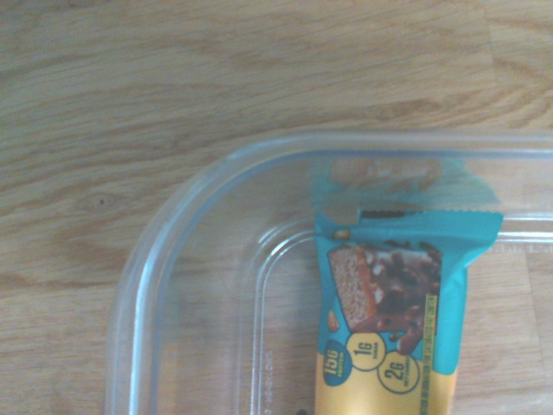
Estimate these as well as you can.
I'd like the distance from the camera to pixel (56, 272). Report lengths in cm. Return JSON.
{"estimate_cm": 19.7}
I'd like the distance from the camera to the bar at (393, 321). Report lengths in cm. Return JSON.
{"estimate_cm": 16.1}
I'd like the distance from the camera to pixel (352, 274). Report lengths in cm. Return JSON.
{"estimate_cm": 16.3}
I'd like the distance from the camera to pixel (439, 79). Report lengths in cm. Return JSON.
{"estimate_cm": 19.5}
I'd like the distance from the camera to pixel (98, 200). Report lengths in cm. Return JSON.
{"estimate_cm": 19.9}
I'd like the distance from the camera to pixel (4, 150). Report lengths in cm. Return JSON.
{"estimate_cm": 20.2}
Checking: how far is pixel (121, 139) from my camera right now? Report lengths in cm. Return JSON.
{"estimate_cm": 20.0}
What's the distance between the bar at (393, 321) and pixel (420, 15)? Report lengths in cm. Return JSON.
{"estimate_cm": 11.4}
